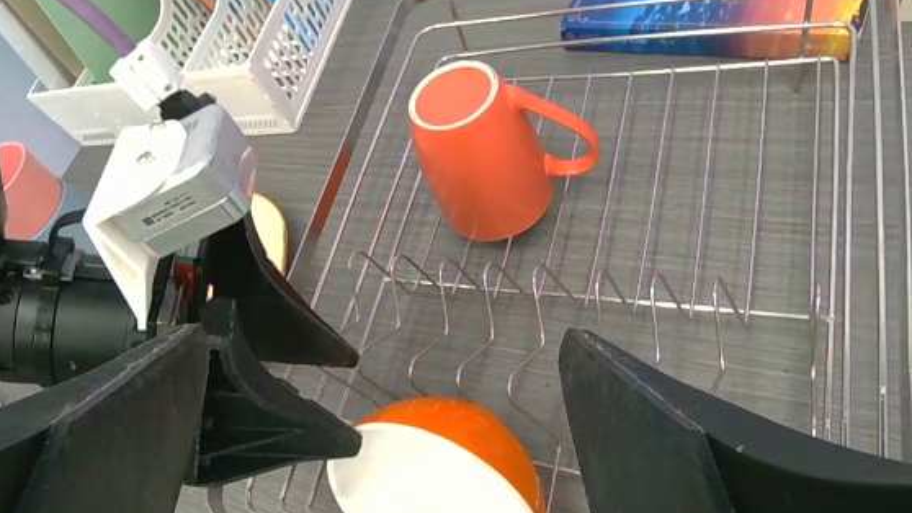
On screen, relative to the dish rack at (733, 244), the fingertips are lower.
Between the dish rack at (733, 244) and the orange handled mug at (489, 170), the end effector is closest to the orange handled mug.
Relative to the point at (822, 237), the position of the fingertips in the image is lower.
